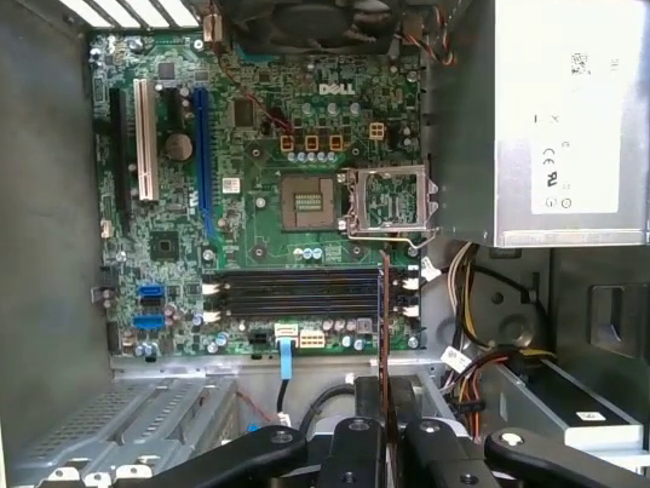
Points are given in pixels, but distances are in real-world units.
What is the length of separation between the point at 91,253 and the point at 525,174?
307mm

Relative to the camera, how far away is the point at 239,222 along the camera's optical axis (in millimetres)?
371

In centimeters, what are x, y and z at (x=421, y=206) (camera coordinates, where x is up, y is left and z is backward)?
(2.7, -7.0, -34.4)

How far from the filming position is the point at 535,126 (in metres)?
0.22

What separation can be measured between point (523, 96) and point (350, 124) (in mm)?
162

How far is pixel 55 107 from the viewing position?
328mm

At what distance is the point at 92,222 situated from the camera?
14.43 inches

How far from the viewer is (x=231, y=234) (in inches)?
14.65

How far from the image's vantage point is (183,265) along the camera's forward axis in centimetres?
37.5

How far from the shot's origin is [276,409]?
1.288 feet

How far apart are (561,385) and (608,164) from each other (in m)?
0.14

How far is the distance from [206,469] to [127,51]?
349mm

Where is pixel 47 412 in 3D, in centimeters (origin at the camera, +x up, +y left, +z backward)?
(-10.5, 17.2, -30.0)

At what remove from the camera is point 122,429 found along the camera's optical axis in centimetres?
29.3

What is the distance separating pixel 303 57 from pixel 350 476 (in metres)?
0.33

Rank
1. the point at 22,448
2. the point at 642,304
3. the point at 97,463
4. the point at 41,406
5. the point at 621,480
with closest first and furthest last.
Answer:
the point at 621,480 < the point at 642,304 < the point at 97,463 < the point at 22,448 < the point at 41,406

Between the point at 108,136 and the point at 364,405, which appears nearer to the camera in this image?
the point at 364,405

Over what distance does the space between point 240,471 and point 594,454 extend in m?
0.21

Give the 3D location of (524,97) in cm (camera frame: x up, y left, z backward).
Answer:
(6.9, -9.4, -22.2)

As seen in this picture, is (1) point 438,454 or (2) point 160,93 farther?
(2) point 160,93

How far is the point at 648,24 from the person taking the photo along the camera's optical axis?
0.717 feet

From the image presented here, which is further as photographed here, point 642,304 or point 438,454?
point 642,304

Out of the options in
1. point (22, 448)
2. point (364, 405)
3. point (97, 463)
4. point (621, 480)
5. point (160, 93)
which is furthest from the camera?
point (160, 93)
